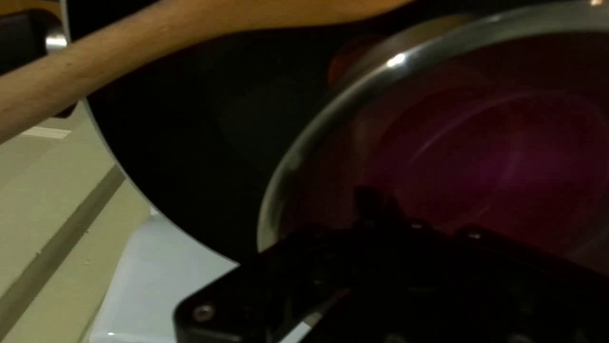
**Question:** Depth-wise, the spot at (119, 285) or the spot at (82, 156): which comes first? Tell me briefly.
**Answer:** The spot at (119, 285), by the look of it.

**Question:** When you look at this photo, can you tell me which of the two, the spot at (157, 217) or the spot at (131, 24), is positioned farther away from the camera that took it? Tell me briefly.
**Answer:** My answer is the spot at (157, 217).

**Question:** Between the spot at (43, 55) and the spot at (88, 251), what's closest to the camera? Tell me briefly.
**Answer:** That would be the spot at (43, 55).

